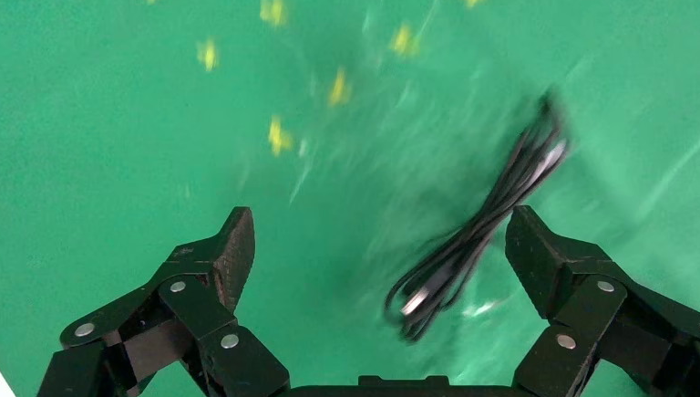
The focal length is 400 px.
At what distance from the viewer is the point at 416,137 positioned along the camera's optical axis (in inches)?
8.17

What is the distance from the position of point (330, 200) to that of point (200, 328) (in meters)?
0.127

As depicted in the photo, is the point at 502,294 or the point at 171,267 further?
the point at 502,294

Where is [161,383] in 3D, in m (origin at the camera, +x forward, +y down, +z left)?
(0.203, 0.095, 0.096)

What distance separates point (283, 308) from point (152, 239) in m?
0.077

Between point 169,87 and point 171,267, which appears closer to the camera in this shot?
point 171,267

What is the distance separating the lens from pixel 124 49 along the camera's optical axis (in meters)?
0.213

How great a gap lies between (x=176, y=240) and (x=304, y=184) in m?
0.073

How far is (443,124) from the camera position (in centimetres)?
20.7

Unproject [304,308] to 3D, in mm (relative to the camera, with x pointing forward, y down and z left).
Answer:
(206, 57, 23)

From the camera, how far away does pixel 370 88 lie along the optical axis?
0.209m

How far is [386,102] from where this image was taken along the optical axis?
20.9 cm

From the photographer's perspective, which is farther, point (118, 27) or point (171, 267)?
point (118, 27)

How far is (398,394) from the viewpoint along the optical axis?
6.8cm

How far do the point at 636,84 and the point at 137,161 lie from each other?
26.0 cm

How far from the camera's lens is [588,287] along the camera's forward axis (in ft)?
0.316

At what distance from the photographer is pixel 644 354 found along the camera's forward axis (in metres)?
0.093

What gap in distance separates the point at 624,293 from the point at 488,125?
128 millimetres

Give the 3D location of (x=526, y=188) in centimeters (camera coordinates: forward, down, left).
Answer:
(20.2, -0.5, -9.1)

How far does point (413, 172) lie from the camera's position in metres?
0.207

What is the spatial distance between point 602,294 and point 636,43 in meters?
0.168
